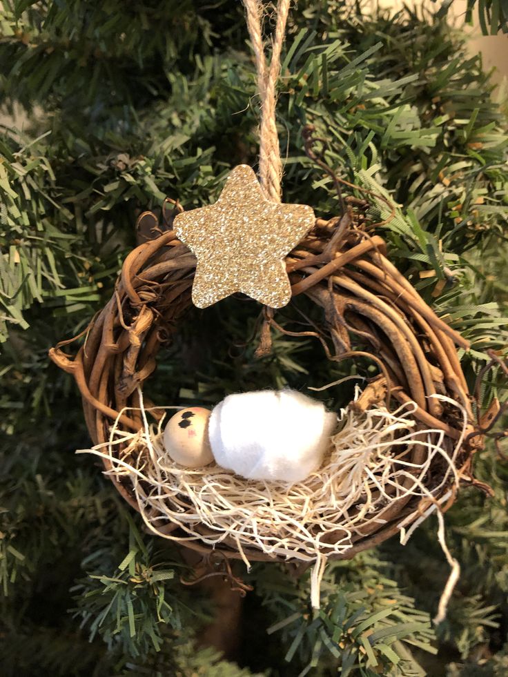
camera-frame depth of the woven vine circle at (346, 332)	142 mm.
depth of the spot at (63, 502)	187 mm.
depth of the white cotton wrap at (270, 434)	146 mm.
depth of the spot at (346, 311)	144 mm.
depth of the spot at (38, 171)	167 mm.
